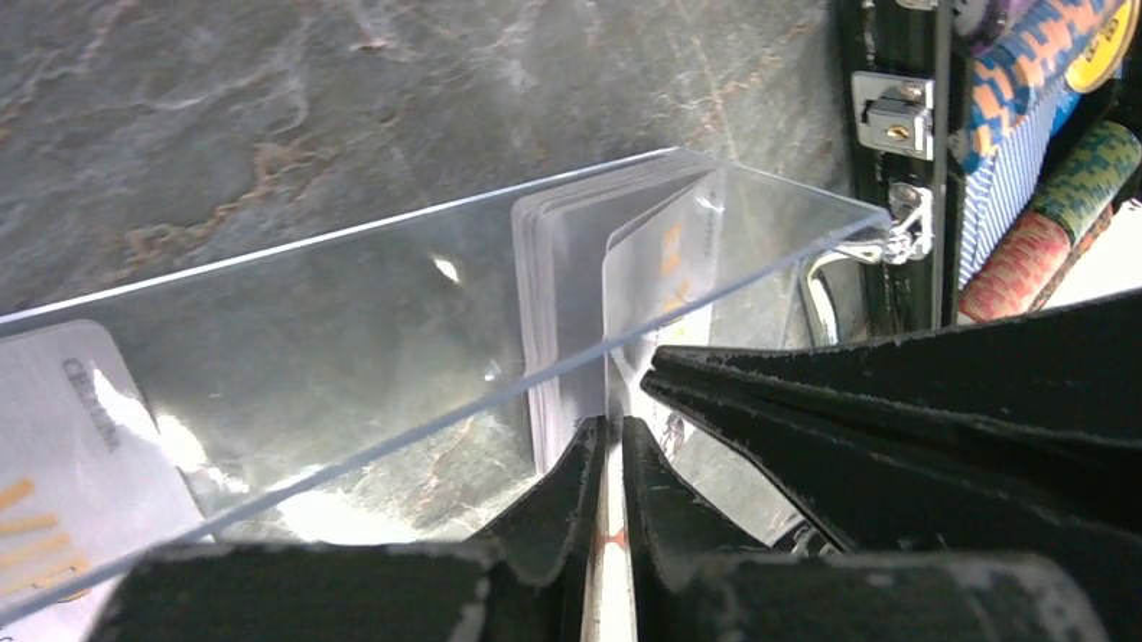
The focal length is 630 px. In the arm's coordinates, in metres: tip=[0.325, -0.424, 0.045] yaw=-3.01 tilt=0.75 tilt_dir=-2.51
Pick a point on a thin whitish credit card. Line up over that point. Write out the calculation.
Thin whitish credit card: pixel (96, 498)
Where the gripper would land: (549, 376)
Gap right in the picture ≈ -0.095 m
Gap up in the picture ≈ 0.011 m (measured parallel to the ground, though from here the point appears below the landing spot)
Picture right, in the arm's axes = (cos(yaw), sin(yaw)) = (cos(-3.01), sin(-3.01)) = (-0.991, -0.131)
Picture up, in the arm's axes = (-sin(yaw), cos(yaw)) = (0.131, -0.991)
Move = gap right × picture right + gap up × picture up = -0.095 × (-0.991, -0.131) + 0.011 × (0.131, -0.991) = (0.096, 0.002) m
Goal = tip + move = (0.325, -0.424) + (0.096, 0.002) = (0.421, -0.422) m
Length of the move = √(0.096² + 0.002²) = 0.096 m
Lined up before the move (within 0.02 m)? 0.096 ≥ 0.02, so no
